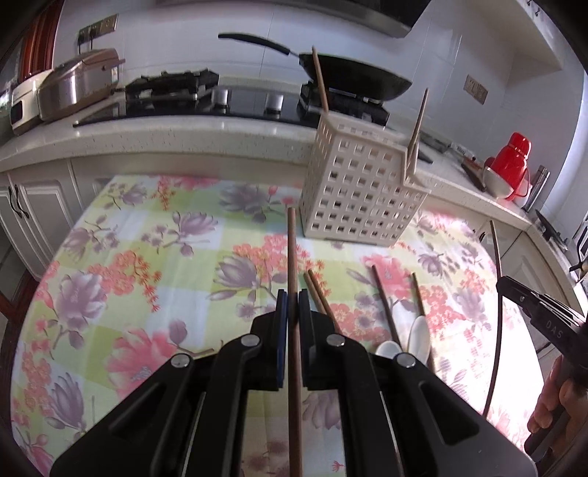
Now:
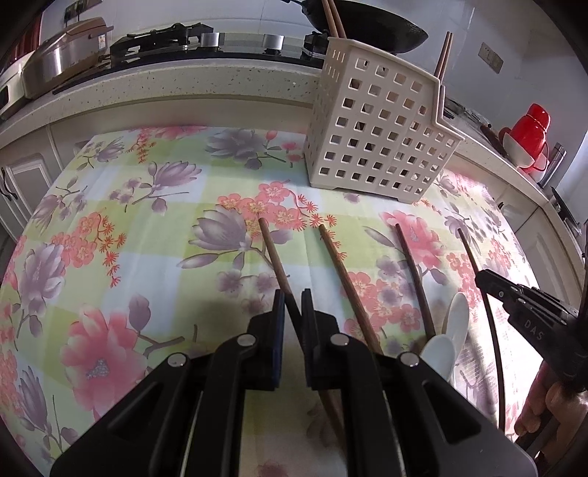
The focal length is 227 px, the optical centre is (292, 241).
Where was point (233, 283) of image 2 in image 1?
[249, 311]
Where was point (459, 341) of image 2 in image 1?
[423, 356]
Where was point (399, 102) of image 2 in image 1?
[373, 171]
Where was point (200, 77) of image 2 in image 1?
[215, 139]
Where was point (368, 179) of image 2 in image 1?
[350, 230]
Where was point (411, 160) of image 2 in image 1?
[384, 214]
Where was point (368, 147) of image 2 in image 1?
[349, 207]
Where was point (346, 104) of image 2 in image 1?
[331, 176]
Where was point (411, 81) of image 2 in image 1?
[383, 154]
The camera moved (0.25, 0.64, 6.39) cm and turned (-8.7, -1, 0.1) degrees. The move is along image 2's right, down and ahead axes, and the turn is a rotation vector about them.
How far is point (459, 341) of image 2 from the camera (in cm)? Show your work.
In image 1: (423, 356)
Lens distortion: too large to triangulate
Estimated depth: about 13.6 cm
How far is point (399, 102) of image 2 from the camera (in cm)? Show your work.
In image 1: (373, 171)
Lens distortion: too large to triangulate
Estimated depth: about 14.6 cm
